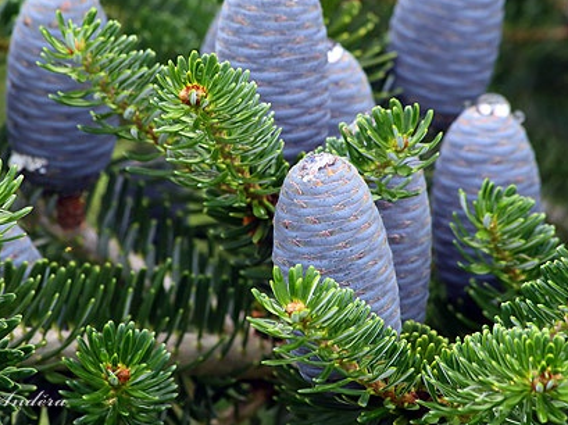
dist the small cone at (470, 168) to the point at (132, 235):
12.0 cm
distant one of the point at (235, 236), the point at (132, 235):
The point at (132, 235)
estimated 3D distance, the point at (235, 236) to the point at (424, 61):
9.2 cm
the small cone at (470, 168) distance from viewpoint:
43.7 cm
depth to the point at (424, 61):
48.3 cm
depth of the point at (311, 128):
42.4 cm
